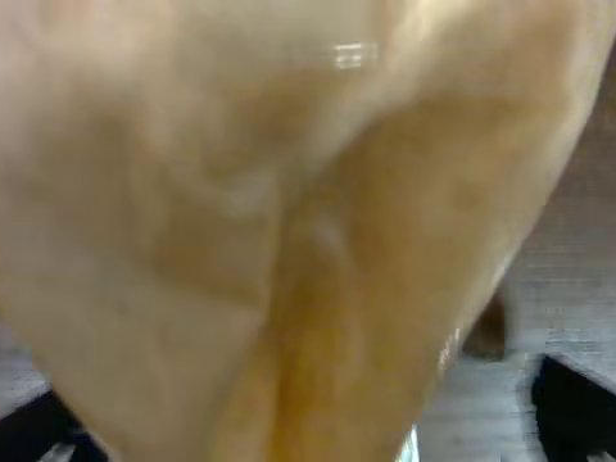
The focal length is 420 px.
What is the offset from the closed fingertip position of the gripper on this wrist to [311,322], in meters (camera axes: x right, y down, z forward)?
(-0.006, -0.012, 0.003)

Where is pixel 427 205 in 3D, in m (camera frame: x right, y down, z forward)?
(0.027, -0.006, 0.092)

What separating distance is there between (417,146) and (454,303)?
38mm

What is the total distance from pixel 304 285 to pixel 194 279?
0.025 metres

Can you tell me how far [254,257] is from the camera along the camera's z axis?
99mm

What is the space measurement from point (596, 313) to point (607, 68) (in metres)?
0.057

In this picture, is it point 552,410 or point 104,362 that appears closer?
point 552,410

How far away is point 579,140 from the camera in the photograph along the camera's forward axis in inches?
3.36

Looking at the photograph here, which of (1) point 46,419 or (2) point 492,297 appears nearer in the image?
(1) point 46,419

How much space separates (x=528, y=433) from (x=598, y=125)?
66 millimetres

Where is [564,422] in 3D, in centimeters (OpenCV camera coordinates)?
(4.4, 3.3, 6.8)

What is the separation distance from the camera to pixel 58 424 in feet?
0.232

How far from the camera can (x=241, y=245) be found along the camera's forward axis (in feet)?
0.324

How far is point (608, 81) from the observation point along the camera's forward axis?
82mm

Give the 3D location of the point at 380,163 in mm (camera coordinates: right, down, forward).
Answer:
(17, -15, 94)

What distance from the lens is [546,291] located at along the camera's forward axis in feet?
0.312

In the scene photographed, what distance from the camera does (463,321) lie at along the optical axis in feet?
0.321

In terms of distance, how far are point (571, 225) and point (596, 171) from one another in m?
0.013

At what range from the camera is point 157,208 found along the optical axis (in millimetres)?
97

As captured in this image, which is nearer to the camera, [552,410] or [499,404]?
[552,410]

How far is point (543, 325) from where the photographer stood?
0.098m

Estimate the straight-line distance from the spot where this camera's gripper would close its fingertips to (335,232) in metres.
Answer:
0.034

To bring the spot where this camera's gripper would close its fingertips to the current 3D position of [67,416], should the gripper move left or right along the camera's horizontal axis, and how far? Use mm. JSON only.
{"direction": "left", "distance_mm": 47}

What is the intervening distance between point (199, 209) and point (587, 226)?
8.9cm
